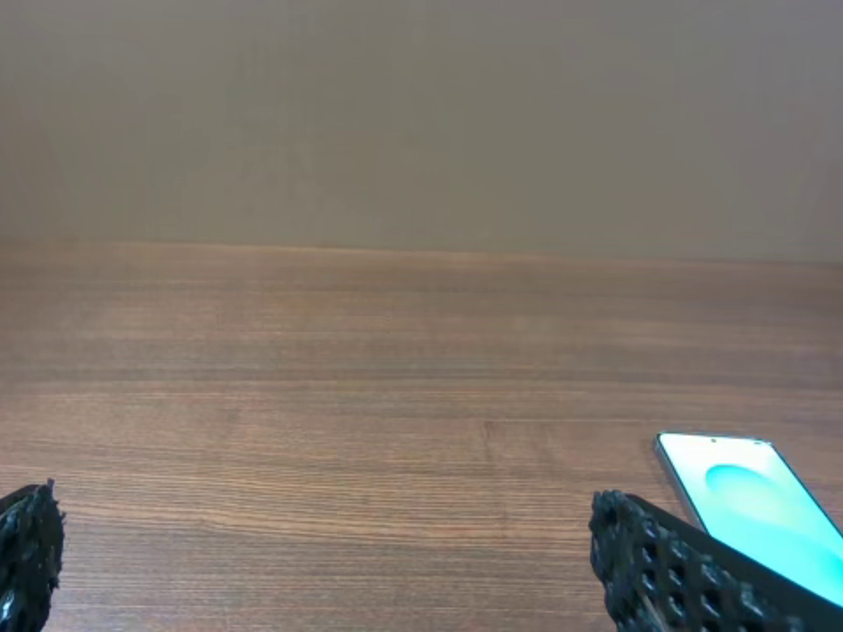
Question: What's the along-axis gap between the gripper tips and the phone? Tell me briefly.
Answer: 16.1 centimetres or so.

Question: Is the phone leftward or rightward of the gripper? Tell me briefly.
Answer: That's right.

